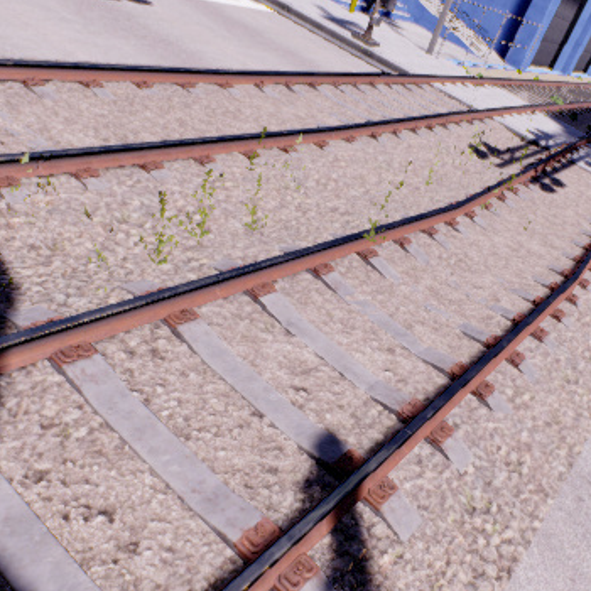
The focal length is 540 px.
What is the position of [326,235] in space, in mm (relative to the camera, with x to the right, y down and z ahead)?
(413, -700, 6568)

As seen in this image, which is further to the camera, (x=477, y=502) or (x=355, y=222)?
(x=355, y=222)

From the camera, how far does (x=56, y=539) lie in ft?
9.59

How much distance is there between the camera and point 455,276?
6.72m

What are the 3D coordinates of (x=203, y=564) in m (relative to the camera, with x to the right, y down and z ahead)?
(-0.48, 1.47, 2.97)

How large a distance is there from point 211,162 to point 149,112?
1.46m

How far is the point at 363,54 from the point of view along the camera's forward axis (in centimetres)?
1663

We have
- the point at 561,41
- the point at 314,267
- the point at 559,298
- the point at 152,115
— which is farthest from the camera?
the point at 561,41

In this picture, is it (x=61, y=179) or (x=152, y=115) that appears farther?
(x=152, y=115)

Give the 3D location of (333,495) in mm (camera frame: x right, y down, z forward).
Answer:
(241, 1227, 3230)

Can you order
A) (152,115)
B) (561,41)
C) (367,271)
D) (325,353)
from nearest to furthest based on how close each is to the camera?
(325,353) < (367,271) < (152,115) < (561,41)

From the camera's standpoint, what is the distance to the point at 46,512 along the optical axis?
10.0ft

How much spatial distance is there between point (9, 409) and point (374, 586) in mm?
2427

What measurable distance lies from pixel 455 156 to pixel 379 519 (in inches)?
364

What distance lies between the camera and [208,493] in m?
3.32

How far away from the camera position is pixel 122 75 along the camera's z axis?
8.33 m

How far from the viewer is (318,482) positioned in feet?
11.8

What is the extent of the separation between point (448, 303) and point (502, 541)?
302 cm

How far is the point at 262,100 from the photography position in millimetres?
9823

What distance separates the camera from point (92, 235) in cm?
531

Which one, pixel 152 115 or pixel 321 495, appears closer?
pixel 321 495

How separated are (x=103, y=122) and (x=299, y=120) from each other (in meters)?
3.51

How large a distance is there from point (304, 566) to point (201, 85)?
27.0ft
